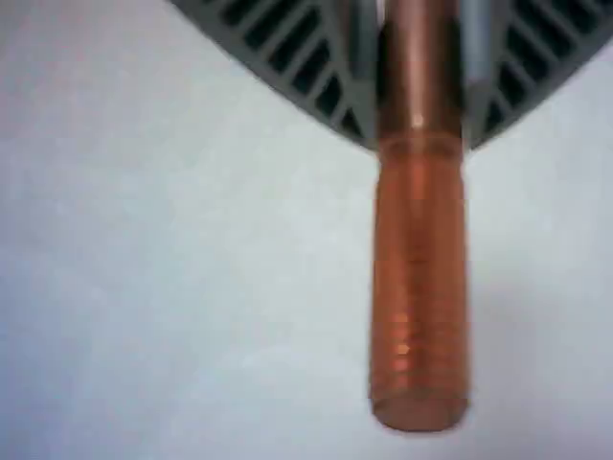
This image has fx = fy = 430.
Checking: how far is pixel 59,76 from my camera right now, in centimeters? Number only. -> 15.6
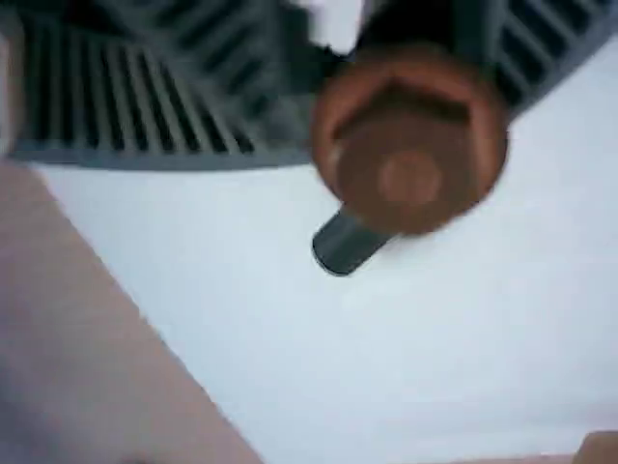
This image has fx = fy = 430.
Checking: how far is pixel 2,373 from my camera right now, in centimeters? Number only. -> 16.8
